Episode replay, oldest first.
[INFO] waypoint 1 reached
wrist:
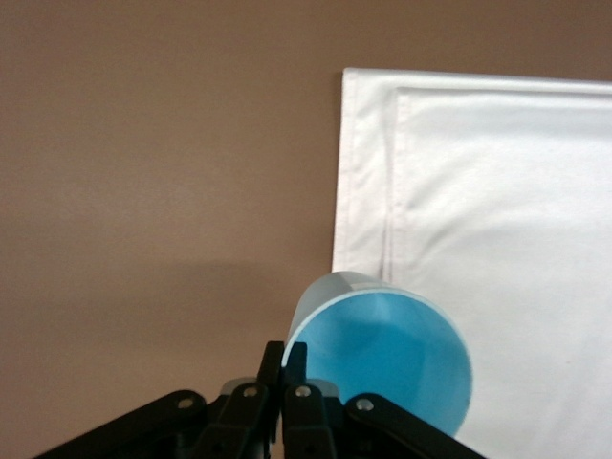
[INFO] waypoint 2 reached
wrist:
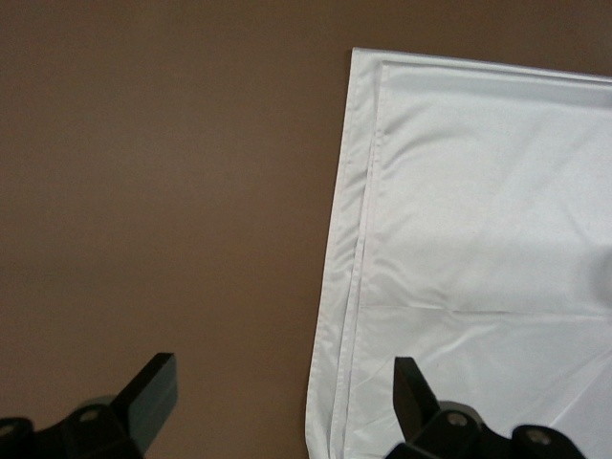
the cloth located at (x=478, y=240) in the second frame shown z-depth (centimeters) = 55.5
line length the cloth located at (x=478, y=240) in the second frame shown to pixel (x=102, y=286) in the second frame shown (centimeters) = 57.4
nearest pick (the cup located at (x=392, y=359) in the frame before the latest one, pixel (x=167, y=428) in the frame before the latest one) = pixel (x=167, y=428) in the frame before the latest one
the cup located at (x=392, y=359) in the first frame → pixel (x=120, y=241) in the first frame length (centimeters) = 24.3
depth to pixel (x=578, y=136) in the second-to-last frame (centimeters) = 31.9
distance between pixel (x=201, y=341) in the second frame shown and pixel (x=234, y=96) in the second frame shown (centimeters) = 37.4
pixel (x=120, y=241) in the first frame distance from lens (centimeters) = 31.5
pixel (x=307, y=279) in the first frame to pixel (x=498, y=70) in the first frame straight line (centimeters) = 24.5
